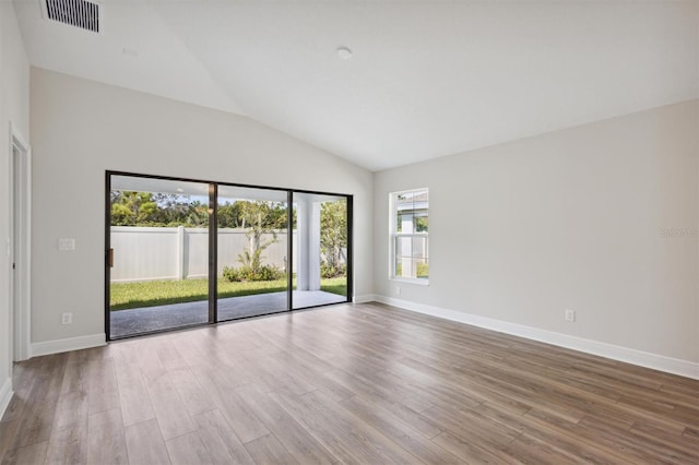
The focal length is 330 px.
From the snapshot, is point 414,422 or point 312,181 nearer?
point 414,422

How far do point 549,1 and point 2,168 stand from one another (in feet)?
13.3

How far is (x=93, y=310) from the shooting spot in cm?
380

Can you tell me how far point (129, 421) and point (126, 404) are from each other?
0.98 feet

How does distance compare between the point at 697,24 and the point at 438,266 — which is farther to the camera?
the point at 438,266

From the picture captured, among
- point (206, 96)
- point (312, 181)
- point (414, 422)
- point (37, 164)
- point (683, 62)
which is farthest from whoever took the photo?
point (312, 181)

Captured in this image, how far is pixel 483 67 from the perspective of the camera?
302cm

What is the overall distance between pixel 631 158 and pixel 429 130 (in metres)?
2.14

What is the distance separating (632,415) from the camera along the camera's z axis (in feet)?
7.70

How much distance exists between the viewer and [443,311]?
16.7ft

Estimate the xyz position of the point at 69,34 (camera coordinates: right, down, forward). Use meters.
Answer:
(-2.70, -1.91, 3.20)

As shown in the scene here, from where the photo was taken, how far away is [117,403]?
2.49 meters

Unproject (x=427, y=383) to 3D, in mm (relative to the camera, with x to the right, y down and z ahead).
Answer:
(662, 1283, 2820)

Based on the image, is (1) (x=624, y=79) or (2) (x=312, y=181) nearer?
(1) (x=624, y=79)

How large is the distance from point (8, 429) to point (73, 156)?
9.11 ft

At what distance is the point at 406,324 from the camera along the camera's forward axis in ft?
15.4

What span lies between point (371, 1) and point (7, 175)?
309cm

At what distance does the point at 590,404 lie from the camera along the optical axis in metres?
2.49

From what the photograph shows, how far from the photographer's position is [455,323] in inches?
187

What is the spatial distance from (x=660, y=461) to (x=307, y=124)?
4789mm

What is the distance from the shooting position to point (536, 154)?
4020 millimetres

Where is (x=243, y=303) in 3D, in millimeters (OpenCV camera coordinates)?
(-1794, 1205, 5602)

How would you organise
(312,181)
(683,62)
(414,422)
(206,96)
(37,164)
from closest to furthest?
(414,422), (683,62), (37,164), (206,96), (312,181)
